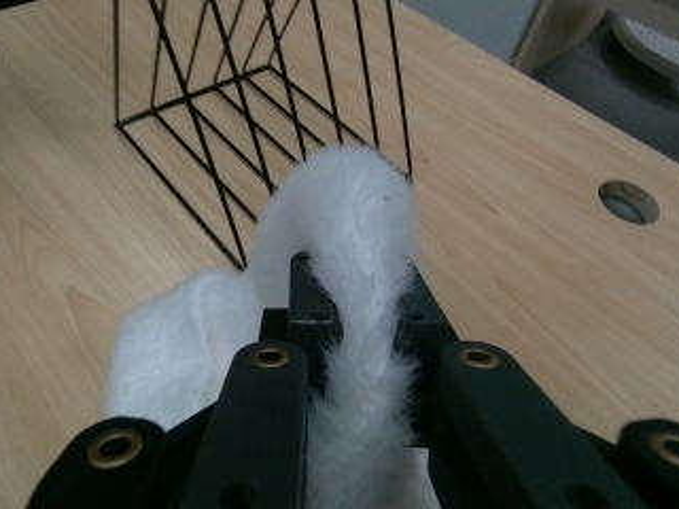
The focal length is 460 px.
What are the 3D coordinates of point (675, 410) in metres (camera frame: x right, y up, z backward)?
(0.202, -0.094, -0.290)

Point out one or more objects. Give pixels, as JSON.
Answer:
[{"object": "white fabric", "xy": [353, 232]}]

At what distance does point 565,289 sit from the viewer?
0.33 metres

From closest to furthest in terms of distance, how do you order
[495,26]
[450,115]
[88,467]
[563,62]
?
[88,467] → [450,115] → [495,26] → [563,62]

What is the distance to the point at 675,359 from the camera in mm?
311

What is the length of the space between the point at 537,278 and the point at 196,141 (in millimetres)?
282

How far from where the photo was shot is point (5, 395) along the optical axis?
0.24 meters

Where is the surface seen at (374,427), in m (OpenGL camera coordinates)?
(0.006, -0.030, -0.081)

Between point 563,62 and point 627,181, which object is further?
point 563,62

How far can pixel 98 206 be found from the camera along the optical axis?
321mm

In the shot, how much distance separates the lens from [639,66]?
1.70m

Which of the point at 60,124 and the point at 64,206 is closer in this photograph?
the point at 64,206

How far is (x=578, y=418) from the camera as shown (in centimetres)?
27.8

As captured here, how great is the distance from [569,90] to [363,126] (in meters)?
1.43

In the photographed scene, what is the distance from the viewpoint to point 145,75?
0.41m

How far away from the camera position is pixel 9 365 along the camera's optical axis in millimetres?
248

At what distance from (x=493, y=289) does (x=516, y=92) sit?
24.4 cm

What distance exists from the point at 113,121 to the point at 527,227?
0.34 metres
